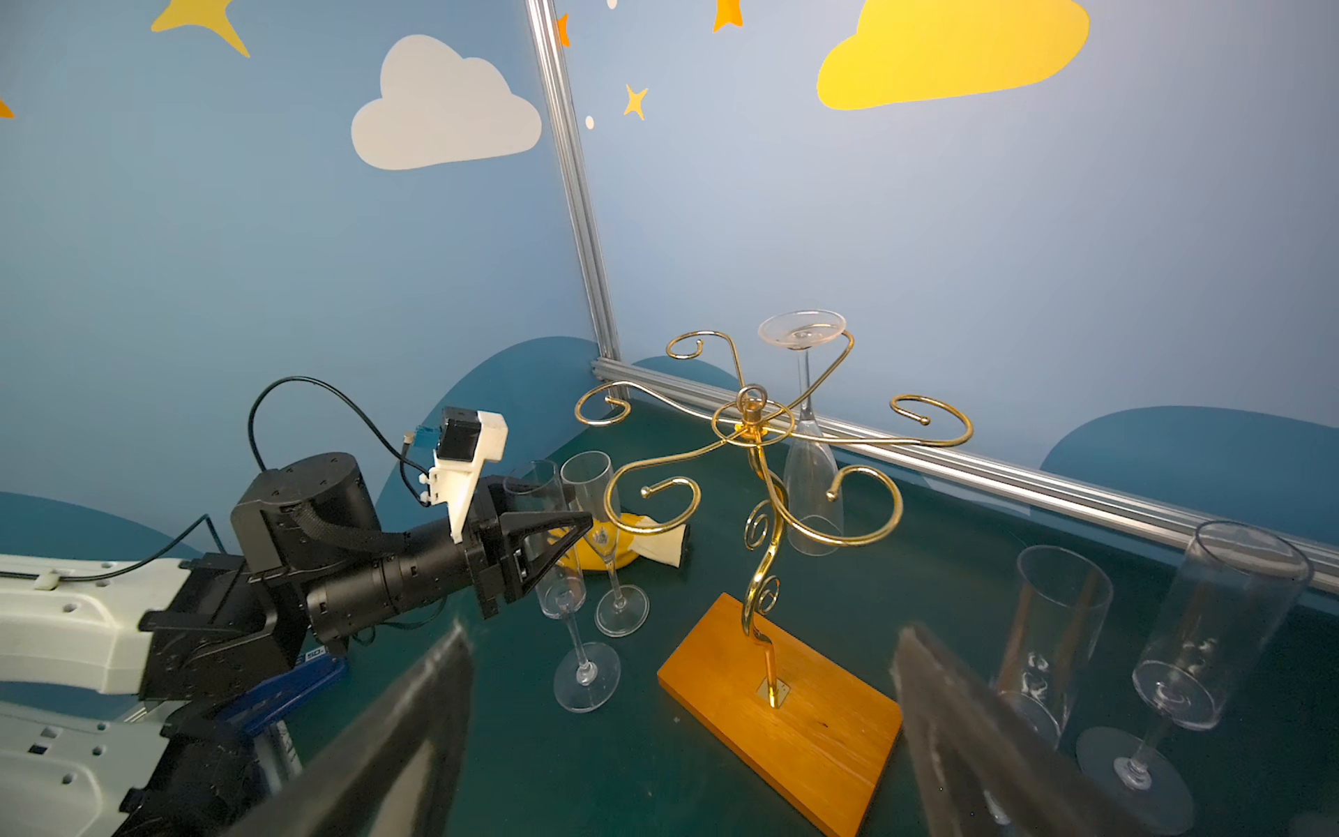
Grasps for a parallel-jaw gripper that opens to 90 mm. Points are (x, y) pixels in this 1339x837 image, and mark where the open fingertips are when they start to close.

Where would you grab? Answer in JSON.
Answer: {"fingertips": [[990, 580], [1124, 641]]}

